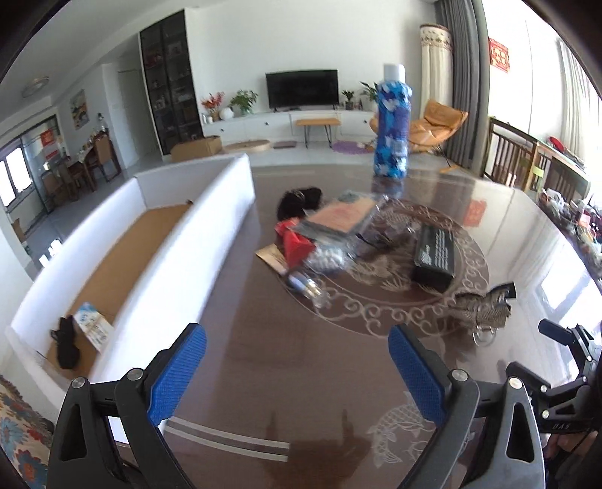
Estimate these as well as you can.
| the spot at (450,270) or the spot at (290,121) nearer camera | The spot at (450,270) |
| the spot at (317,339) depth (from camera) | 238mm |
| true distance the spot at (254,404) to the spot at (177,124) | 3585mm |
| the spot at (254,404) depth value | 189mm |
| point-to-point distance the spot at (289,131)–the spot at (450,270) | 2766mm |
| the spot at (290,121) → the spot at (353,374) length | 2841mm |
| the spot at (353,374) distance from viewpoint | 205mm |
